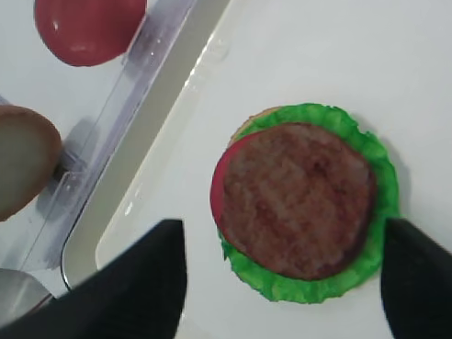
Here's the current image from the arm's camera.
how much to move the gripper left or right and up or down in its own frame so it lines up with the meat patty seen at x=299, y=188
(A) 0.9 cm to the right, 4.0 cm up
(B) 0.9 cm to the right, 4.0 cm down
B
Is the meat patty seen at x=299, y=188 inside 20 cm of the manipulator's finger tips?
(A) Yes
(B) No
A
